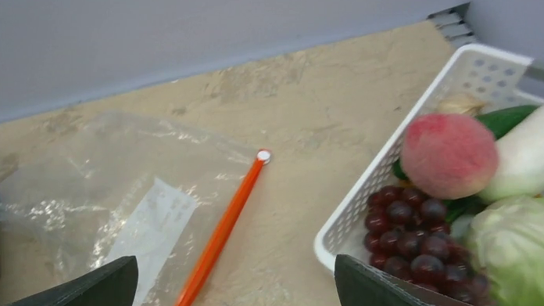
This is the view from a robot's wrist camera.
- the white radish depth along approach from the jaw tips: 14.0 centimeters
- lateral correction for the white radish: right
- the white label at (148, 235) left/right of gripper: left
- remaining TCP advance to the white label at (148, 235): 11.8 centimeters
